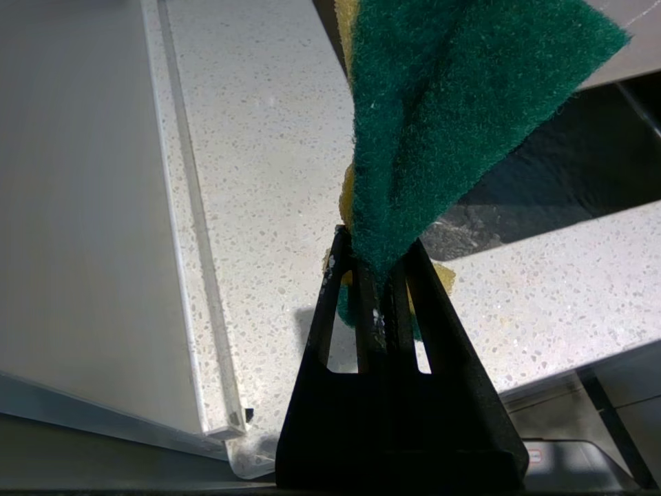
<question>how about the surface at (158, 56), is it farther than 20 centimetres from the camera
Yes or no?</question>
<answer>yes</answer>
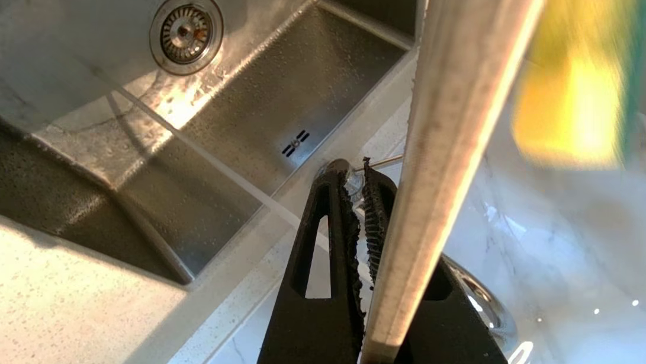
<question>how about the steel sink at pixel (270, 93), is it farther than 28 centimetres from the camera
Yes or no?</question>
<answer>yes</answer>
